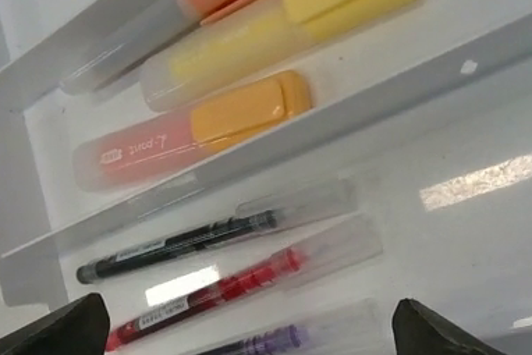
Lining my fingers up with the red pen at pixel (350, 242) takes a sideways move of 3 cm to the right.
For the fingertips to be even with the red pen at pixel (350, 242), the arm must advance 5 cm.
